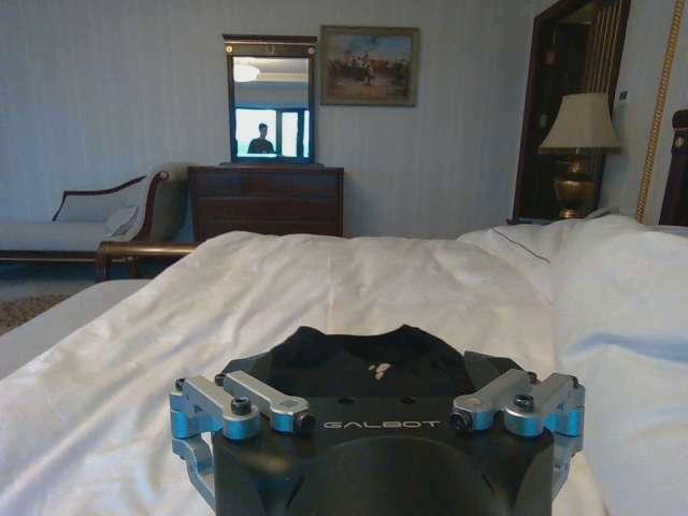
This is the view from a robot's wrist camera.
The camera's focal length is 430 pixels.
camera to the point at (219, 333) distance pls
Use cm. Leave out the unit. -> 79.4
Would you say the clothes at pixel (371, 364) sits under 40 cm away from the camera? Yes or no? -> no
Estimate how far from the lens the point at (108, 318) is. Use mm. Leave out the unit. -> 797
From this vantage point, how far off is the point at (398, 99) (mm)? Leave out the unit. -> 3495
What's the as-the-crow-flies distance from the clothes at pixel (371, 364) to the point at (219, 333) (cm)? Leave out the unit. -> 32.2
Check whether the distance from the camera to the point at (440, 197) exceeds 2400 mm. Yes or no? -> yes
